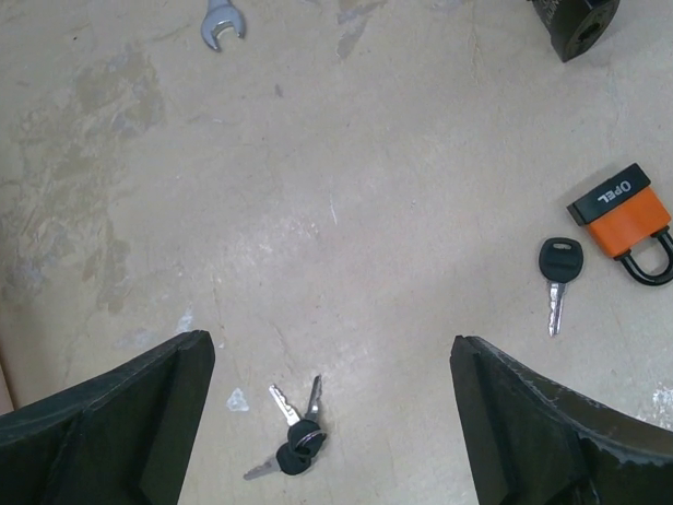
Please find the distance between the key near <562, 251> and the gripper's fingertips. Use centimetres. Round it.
approx. 21 centimetres
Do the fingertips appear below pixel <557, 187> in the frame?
yes
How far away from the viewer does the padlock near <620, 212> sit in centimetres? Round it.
approx. 28 centimetres
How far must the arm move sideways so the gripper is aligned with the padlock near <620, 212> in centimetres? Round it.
17 centimetres right
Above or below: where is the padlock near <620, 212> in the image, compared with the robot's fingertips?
above
